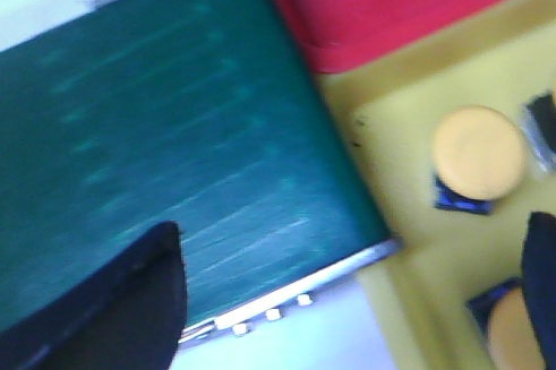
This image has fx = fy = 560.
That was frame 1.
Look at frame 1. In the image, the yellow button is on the right.
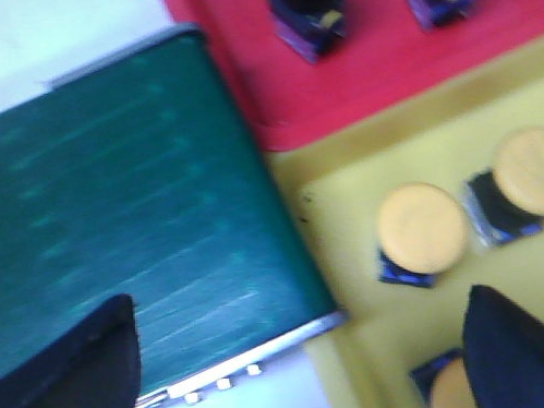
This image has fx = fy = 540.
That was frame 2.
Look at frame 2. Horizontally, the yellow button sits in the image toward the right.
